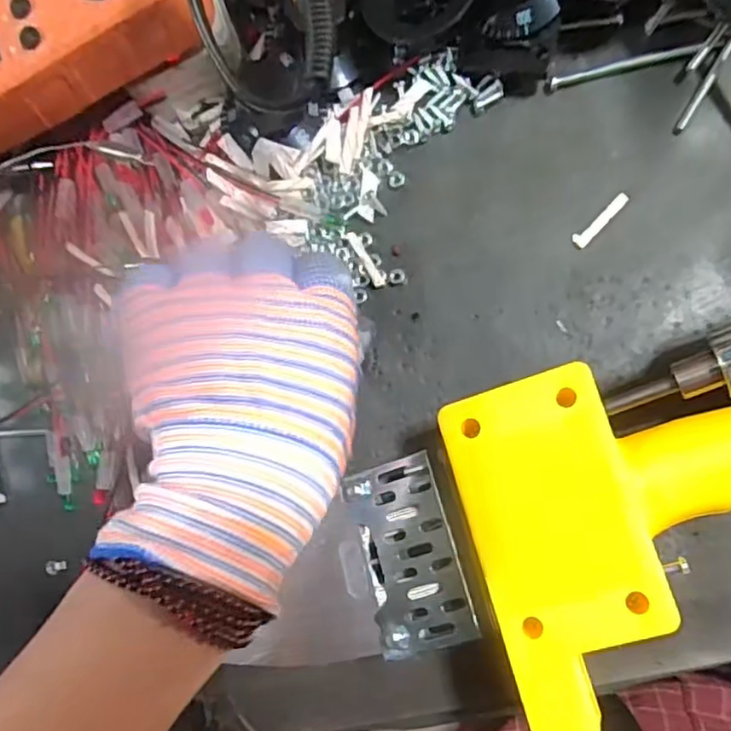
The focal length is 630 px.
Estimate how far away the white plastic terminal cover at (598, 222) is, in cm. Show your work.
Opposite edges: (574, 246), (626, 194)
True size ≈ 3.2 cm
Size in pixels = √((626 - 574)² + (246 - 194)²) = 74 px
Depth = focal length · true size / size in pixels = 630 · 3.2 / 74 = 27.2 cm
